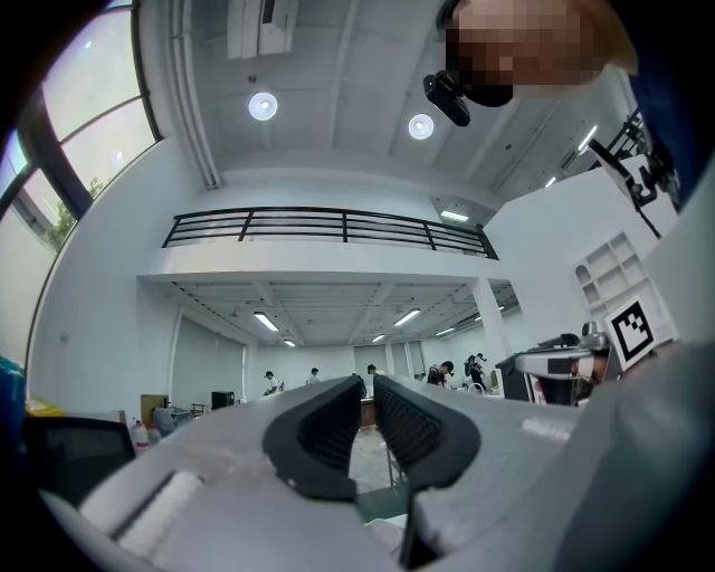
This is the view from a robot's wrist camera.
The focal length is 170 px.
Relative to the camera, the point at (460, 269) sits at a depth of 2.34 metres.
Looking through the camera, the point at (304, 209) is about 2.39 metres away.
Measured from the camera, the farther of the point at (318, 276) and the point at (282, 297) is the point at (282, 297).
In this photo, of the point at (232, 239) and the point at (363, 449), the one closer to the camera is the point at (232, 239).
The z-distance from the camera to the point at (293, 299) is 2.88 metres.
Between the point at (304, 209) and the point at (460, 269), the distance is 2.57 metres.
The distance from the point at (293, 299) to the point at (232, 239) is 1.39 metres.
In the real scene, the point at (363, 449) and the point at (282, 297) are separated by 3.05 metres, point to point.
